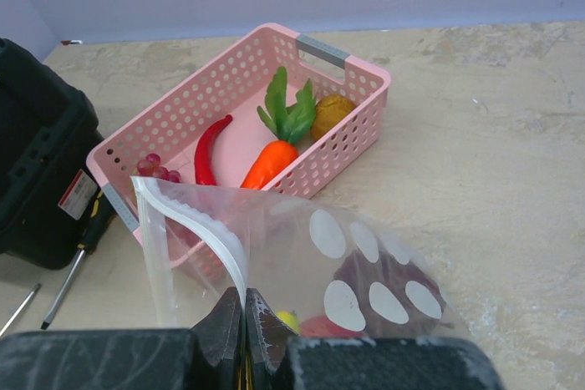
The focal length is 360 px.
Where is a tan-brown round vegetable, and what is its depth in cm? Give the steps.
Position in the image: (333, 113)
Opposite edges: (311, 126), (346, 97)
Size in the image = sqrt((346 - 311)^2 + (126 - 97)^2) = 45 px
Actual size: about 5.3 cm
Distance from the camera = focal length * actual size / size in the image = 360 * 5.3 / 45 = 42.4 cm
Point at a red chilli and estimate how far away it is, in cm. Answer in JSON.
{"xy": [208, 150], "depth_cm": 46.2}
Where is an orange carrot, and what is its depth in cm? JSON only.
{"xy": [267, 165], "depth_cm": 39.8}
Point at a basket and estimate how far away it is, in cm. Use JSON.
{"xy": [222, 109], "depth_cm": 50.5}
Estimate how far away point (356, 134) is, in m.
0.375
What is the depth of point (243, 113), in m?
0.508
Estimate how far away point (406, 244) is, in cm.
35.2
